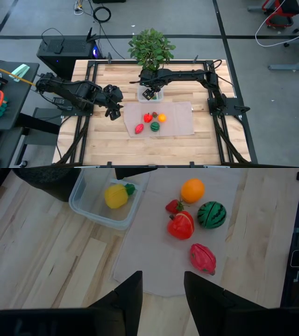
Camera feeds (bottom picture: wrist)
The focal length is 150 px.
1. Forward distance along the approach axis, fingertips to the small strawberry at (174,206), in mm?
approx. 275 millimetres
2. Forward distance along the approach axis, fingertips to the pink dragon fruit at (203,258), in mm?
approx. 200 millimetres
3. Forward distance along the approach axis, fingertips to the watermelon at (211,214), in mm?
approx. 235 millimetres
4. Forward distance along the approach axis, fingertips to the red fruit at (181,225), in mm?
approx. 229 millimetres
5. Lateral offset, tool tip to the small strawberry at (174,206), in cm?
4.4 centimetres to the right
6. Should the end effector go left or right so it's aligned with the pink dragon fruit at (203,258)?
right
